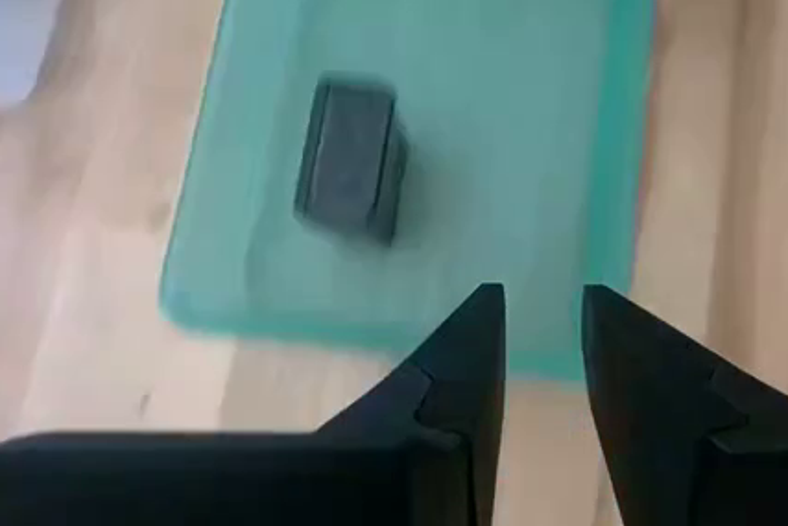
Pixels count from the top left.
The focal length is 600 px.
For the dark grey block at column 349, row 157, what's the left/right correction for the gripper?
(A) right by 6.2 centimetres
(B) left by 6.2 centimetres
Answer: B
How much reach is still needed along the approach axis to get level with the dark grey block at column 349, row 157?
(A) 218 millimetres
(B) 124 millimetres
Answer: B
